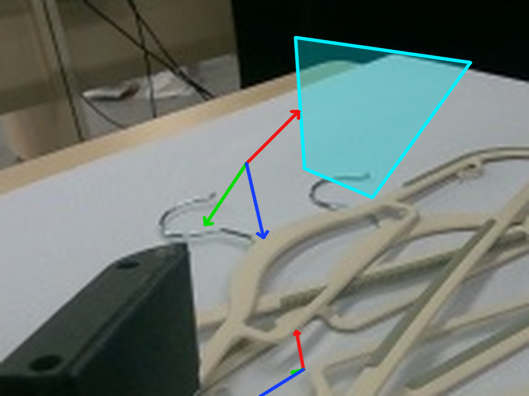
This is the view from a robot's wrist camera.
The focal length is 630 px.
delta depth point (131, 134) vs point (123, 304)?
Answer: About 545 mm.
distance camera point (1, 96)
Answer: About 1636 mm.
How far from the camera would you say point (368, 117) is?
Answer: About 554 mm.
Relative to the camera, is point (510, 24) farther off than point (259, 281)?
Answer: Yes.
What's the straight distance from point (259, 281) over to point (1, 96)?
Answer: About 1454 mm.
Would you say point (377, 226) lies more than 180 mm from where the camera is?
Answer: Yes.
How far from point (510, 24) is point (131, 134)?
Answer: About 738 mm.
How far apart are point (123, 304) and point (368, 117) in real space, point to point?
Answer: About 493 mm.
